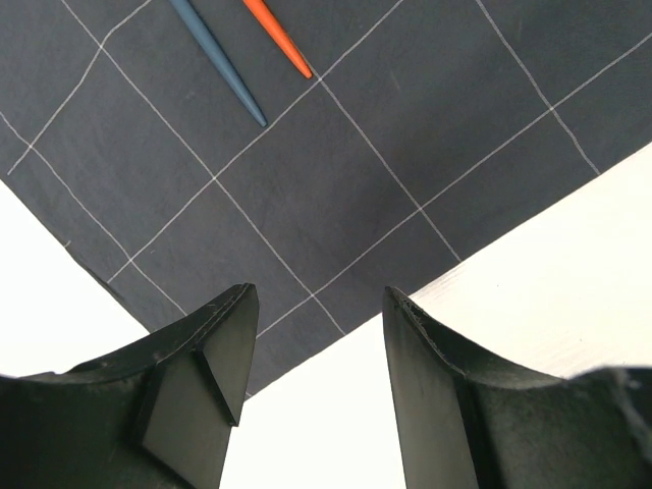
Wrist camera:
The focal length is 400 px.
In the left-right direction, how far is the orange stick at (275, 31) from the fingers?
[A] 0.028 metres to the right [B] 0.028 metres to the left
B
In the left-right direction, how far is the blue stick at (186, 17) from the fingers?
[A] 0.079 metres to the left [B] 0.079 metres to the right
A
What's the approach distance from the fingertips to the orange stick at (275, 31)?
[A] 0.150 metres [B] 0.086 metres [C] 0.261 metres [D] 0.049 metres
A
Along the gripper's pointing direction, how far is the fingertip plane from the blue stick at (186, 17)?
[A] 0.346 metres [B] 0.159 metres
B
